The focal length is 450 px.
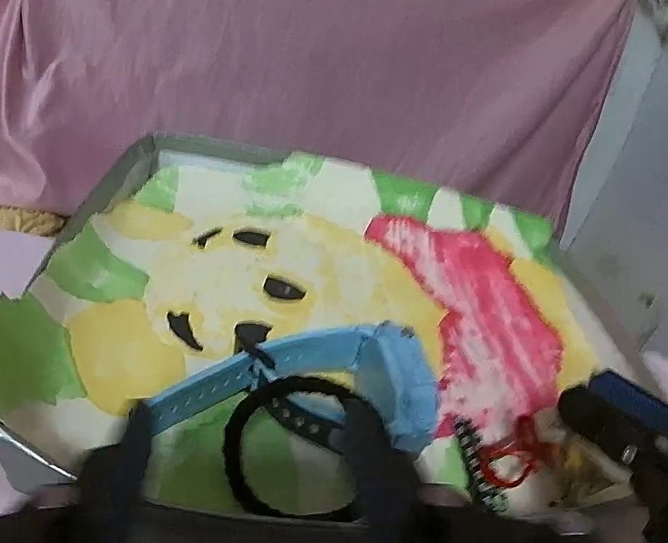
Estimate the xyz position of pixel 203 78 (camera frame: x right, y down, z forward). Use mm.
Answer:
(-235, -372, 774)

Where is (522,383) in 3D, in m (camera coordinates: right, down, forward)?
(0.113, 0.062, 0.242)

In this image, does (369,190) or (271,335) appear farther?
(369,190)

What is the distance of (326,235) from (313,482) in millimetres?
173

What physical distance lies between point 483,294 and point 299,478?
205mm

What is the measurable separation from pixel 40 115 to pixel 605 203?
58.63 inches

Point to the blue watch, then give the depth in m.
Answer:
(391, 380), 0.155 m

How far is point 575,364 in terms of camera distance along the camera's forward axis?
281 millimetres

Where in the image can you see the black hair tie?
(293, 449)

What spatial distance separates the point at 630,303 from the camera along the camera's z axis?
3.611ft

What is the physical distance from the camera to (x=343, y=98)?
881mm

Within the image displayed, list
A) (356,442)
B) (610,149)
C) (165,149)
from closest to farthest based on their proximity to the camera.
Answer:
(356,442) < (165,149) < (610,149)

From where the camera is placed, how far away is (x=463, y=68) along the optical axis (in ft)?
2.923

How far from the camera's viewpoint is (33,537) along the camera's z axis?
0.179ft

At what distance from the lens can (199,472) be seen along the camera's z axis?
0.452 ft

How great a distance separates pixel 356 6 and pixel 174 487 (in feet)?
2.940

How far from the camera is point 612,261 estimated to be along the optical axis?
119.4 cm

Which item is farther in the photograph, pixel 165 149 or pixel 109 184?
pixel 165 149

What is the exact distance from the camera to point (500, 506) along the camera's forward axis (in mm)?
160
